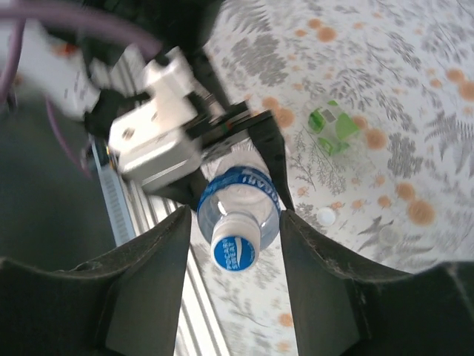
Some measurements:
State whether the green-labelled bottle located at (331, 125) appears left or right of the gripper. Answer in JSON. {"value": "right"}
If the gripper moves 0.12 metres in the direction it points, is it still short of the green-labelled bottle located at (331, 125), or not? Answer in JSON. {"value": true}
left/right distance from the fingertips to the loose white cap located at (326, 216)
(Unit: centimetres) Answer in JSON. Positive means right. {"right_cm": 15.0}
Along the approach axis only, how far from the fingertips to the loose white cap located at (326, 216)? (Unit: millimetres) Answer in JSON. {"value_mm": 187}
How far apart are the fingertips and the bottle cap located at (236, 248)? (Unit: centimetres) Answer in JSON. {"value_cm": 3.1}
